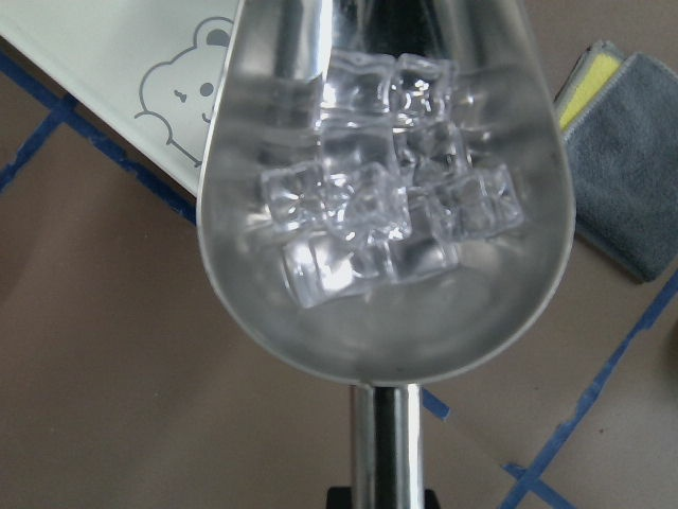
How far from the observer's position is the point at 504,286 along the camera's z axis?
0.413 ft

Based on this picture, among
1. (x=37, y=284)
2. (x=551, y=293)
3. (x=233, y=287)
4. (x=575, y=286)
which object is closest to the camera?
(x=233, y=287)

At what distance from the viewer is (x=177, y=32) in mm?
322

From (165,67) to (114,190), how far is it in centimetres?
8.7

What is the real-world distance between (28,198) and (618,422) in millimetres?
421

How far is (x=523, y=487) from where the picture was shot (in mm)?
332

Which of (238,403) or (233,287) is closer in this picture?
(233,287)

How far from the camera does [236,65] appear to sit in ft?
0.460

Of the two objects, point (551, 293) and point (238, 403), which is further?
point (238, 403)

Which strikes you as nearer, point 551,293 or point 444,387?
point 551,293

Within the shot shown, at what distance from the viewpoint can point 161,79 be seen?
320mm

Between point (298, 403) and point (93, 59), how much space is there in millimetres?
260

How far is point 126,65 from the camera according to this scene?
0.319 m

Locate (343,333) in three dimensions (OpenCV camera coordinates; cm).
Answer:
(0.1, 1.8, 11.0)

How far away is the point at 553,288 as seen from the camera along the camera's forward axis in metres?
0.136

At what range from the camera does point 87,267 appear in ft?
1.035

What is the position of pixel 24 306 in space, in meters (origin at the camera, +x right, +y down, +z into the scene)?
(-0.202, 0.035, 0.312)

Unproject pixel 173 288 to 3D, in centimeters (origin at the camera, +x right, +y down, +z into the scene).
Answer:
(-10.9, 2.3, 31.9)

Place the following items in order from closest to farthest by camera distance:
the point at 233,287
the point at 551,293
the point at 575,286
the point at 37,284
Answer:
the point at 233,287, the point at 551,293, the point at 37,284, the point at 575,286

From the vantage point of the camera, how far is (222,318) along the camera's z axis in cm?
32.1

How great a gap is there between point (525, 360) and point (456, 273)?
9.44 inches

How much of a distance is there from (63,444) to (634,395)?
1.256ft

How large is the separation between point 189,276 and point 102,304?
5.8cm
